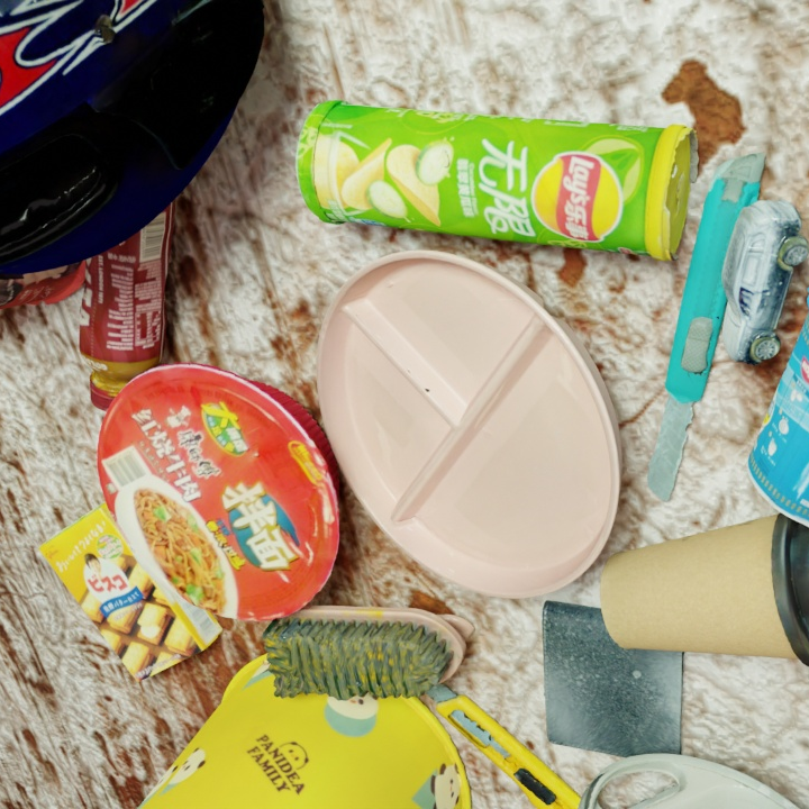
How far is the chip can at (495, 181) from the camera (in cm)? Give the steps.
Edges: (295, 166), (690, 191)
True size parallel to the image plane ≈ 22.1 cm
Size in the image = √((690 − 295)² + (191 − 166)²) = 396 px
Focal length ≈ 1030 px
Depth = focal length × true size / size in the image = 1030 × 22.1 / 396 = 57.5 cm
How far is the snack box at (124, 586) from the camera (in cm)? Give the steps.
Edges: (76, 521), (184, 660)
True size parallel to the image plane ≈ 14.2 cm
Size in the image = √((184 − 76)² + (660 − 521)²) = 176 px
Depth = focal length × true size / size in the image = 1030 × 14.2 / 176 = 83.1 cm
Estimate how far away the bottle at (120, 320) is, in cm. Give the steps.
Edges: (171, 204), (98, 408)
True size parallel to the image plane ≈ 14.8 cm
Size in the image = √((171 − 98)² + (408 − 204)²) = 217 px
Depth = focal length × true size / size in the image = 1030 × 14.8 / 217 = 70.2 cm
